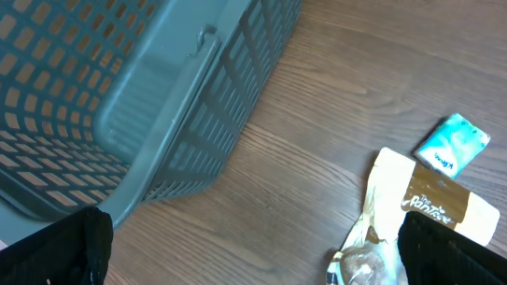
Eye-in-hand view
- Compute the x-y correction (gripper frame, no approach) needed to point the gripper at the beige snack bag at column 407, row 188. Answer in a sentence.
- Move the gripper 18.5 cm to the right and 16.1 cm down.
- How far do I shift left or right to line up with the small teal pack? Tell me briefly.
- Estimate: 25.8 cm to the right.
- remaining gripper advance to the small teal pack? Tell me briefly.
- Still 25.6 cm.
